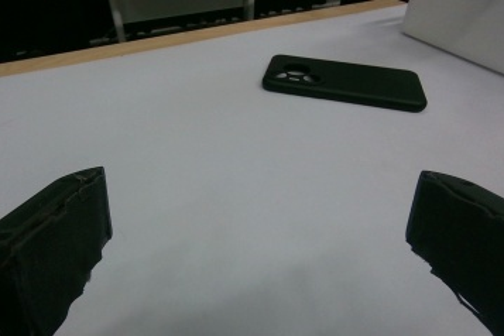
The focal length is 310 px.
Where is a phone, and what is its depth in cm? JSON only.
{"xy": [343, 82], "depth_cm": 32.0}
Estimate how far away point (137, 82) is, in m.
0.339
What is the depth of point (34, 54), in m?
1.726
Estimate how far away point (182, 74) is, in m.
0.354
